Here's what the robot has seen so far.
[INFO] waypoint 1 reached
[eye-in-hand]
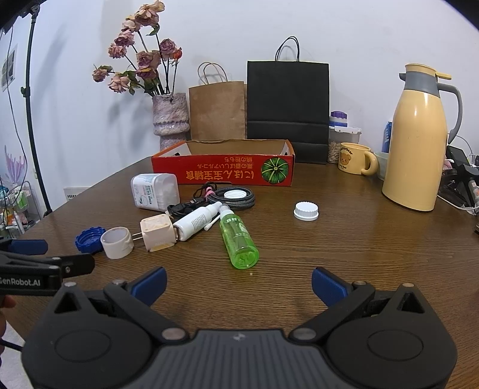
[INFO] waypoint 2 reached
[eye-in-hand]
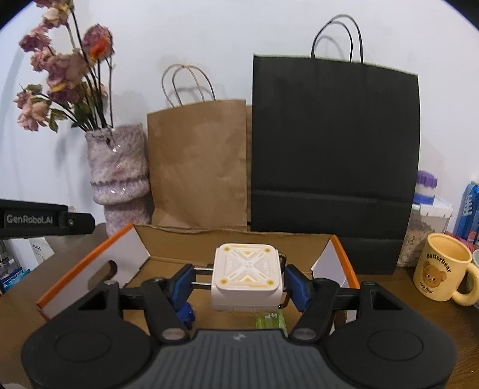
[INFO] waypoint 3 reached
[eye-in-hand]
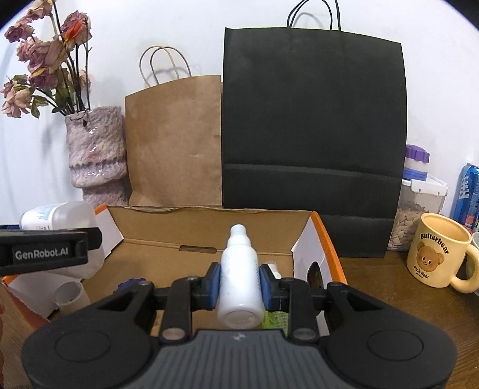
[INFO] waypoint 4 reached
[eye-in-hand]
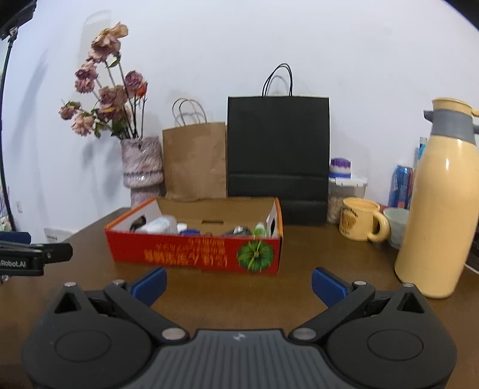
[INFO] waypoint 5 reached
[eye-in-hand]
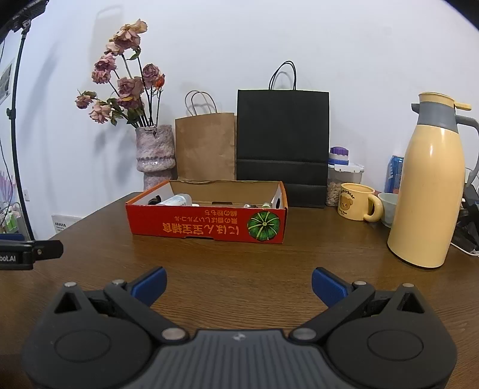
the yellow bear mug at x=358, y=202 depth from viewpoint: 499 millimetres
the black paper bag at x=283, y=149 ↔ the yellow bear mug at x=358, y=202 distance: 241 millimetres
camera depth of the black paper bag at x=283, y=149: 576 millimetres
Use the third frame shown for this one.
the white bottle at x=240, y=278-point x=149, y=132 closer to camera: the white bottle at x=240, y=278
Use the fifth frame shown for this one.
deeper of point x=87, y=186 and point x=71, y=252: point x=87, y=186
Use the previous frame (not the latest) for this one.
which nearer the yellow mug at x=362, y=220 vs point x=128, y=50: the yellow mug at x=362, y=220
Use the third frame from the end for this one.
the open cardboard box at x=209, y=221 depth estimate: 310 millimetres
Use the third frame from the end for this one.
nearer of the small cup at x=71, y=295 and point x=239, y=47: the small cup at x=71, y=295
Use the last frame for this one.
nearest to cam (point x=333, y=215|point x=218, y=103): point x=333, y=215
